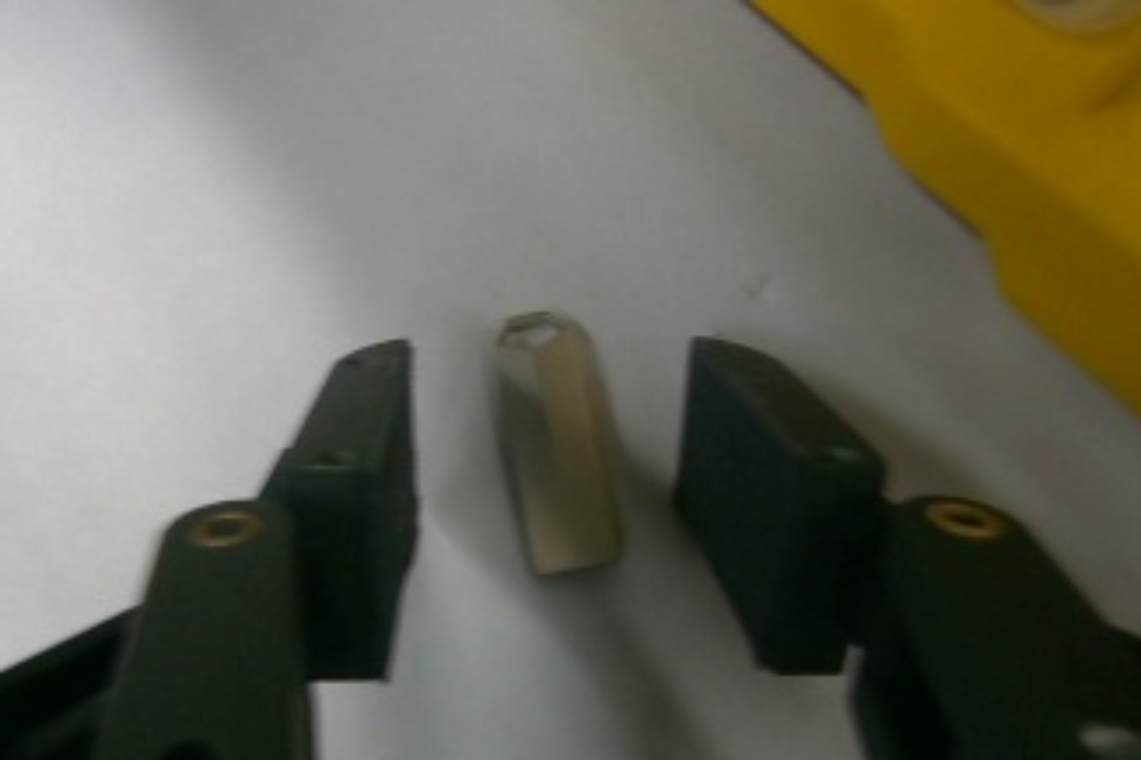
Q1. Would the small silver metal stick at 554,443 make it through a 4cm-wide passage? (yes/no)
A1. yes

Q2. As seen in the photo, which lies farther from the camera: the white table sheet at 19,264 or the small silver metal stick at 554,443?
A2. The white table sheet is more distant.

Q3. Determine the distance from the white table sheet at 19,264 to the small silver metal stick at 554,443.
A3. Roughly 4.0in.

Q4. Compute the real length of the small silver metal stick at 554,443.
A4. 1.5in, roughly.

